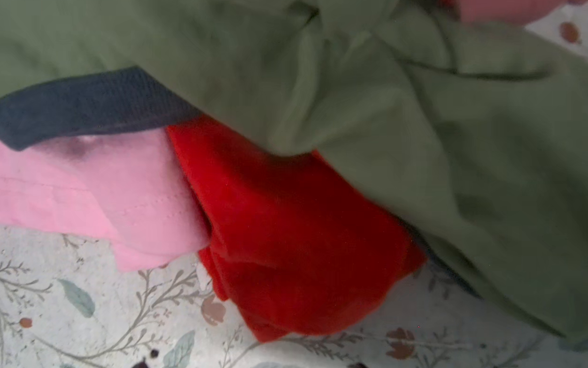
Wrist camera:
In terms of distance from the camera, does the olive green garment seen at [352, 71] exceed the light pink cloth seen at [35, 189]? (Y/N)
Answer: N
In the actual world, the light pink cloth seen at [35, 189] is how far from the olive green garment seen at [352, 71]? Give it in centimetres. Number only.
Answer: 14.8
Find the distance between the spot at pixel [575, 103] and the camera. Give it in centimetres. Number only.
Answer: 8.9
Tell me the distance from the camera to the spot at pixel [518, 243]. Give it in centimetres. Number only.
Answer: 9.6
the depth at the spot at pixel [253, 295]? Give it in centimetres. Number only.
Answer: 10.9
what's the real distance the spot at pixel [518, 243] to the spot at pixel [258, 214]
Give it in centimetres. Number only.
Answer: 7.3
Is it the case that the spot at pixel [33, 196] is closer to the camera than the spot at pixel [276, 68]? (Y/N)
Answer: N
